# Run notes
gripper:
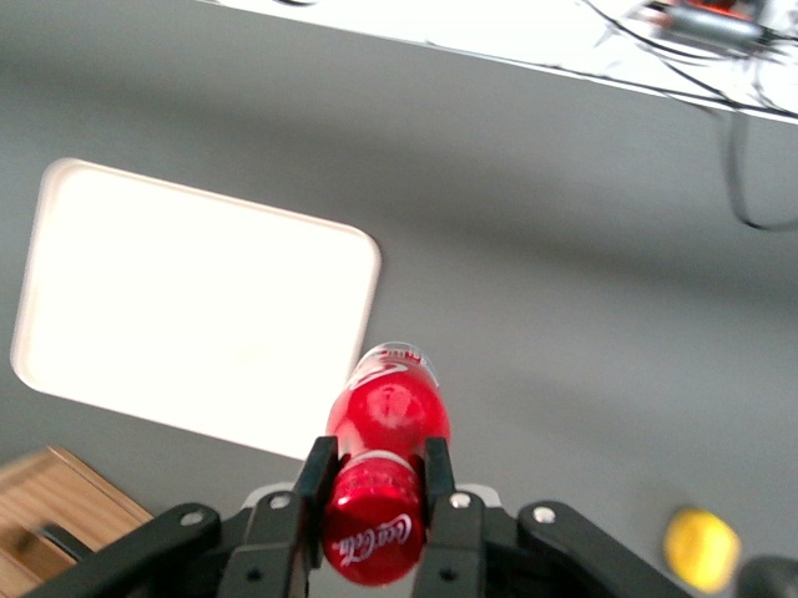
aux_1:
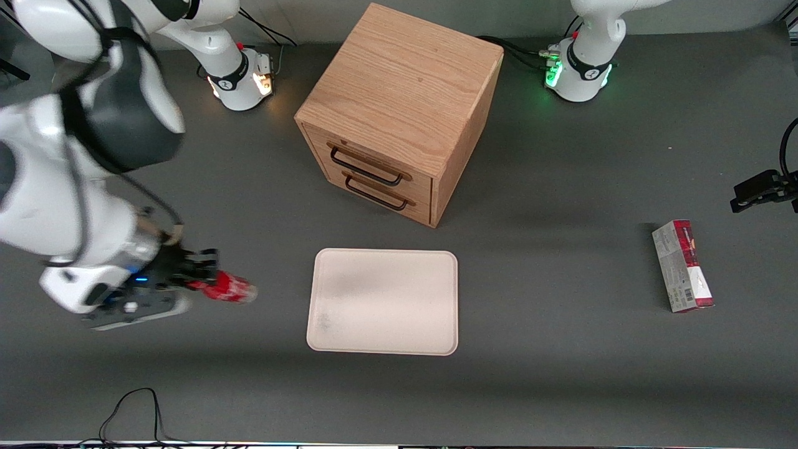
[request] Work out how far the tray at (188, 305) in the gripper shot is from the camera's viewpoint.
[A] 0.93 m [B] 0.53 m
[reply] [B]
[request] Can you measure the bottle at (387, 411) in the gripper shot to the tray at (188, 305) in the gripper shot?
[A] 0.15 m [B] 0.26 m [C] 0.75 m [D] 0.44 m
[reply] [D]
